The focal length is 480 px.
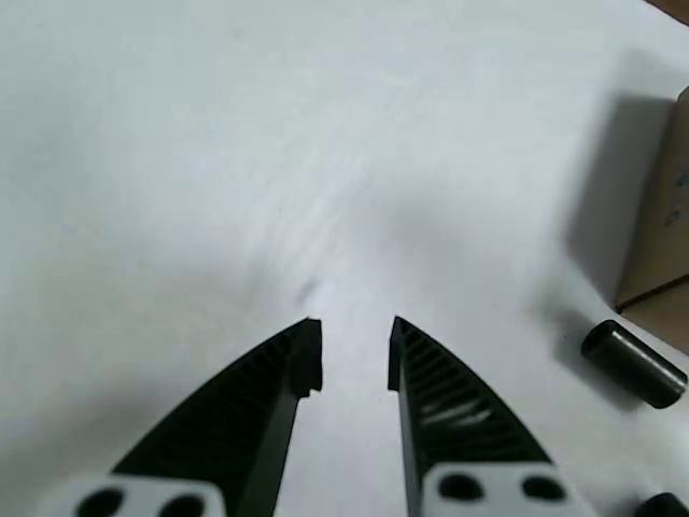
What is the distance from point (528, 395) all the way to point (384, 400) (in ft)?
0.184

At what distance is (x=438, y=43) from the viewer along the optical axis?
25.5 centimetres

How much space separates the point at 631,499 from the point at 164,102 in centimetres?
23.7

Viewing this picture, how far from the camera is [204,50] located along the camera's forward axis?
0.221 m

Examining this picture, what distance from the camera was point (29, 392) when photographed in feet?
0.492

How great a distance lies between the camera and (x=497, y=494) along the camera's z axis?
6.9cm

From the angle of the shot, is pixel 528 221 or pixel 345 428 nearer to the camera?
pixel 345 428

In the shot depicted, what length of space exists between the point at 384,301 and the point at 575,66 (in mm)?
185

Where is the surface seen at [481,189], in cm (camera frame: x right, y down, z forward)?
(6.2, -3.1, 22.0)

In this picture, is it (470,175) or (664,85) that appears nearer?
(470,175)

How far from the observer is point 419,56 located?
0.813ft

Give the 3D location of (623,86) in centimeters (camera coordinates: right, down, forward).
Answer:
(15.5, -9.5, 27.1)

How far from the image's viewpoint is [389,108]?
0.229 m

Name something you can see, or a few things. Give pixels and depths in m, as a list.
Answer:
- sleeve (634, 363): 0.184 m

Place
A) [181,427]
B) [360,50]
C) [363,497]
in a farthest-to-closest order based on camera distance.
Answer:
[360,50] > [363,497] > [181,427]

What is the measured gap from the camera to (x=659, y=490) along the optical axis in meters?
0.178

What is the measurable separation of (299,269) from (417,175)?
0.071 m

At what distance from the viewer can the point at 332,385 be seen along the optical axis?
16.9 centimetres
